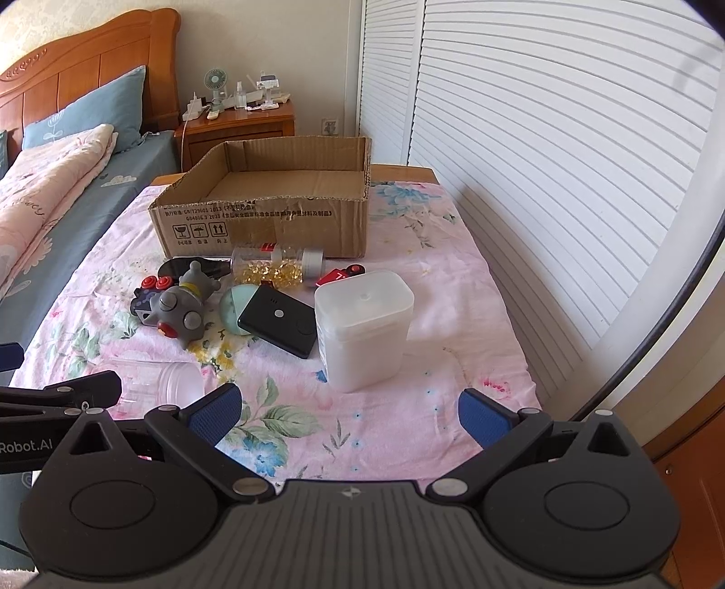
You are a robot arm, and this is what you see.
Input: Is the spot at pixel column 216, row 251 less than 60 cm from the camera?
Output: Yes.
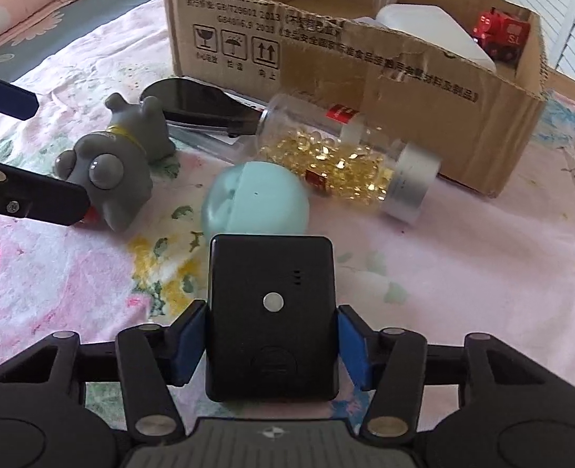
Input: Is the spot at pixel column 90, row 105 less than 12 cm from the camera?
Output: No.
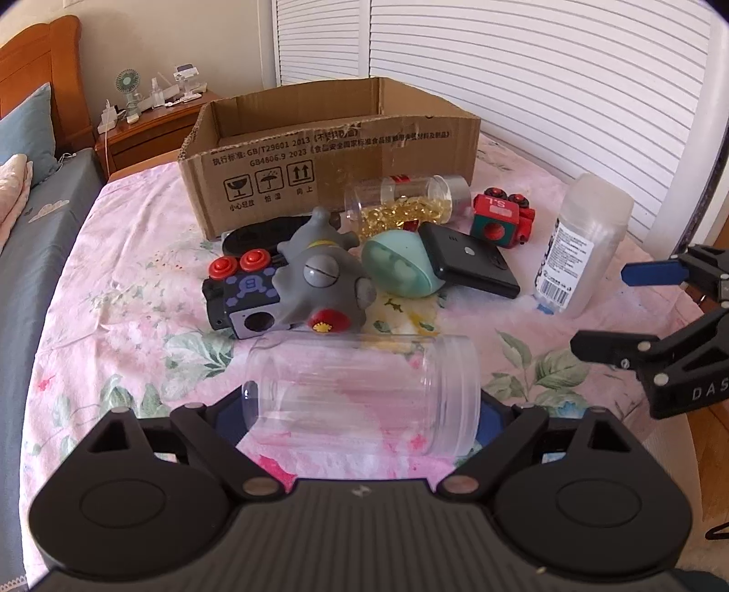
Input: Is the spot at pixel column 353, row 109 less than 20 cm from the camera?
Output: No.
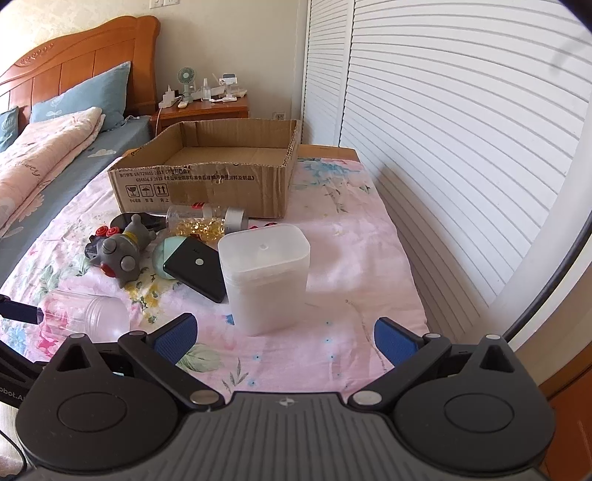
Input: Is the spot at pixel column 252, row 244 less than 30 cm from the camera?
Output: Yes.
